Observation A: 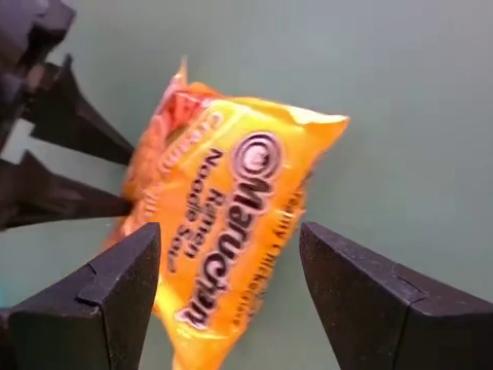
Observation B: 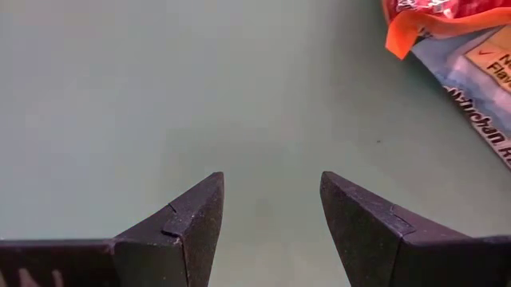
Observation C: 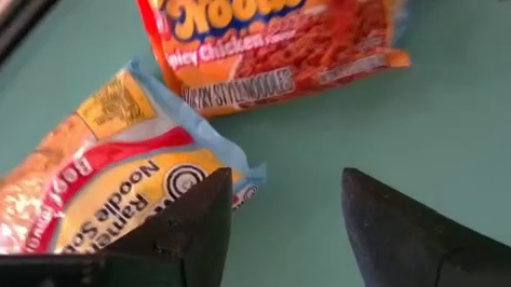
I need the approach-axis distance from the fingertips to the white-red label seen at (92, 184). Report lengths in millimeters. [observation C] 61 millimeters.
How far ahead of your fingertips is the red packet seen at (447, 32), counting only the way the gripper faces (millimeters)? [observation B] 13 millimeters.
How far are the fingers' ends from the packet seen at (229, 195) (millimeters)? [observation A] 46 millimeters.
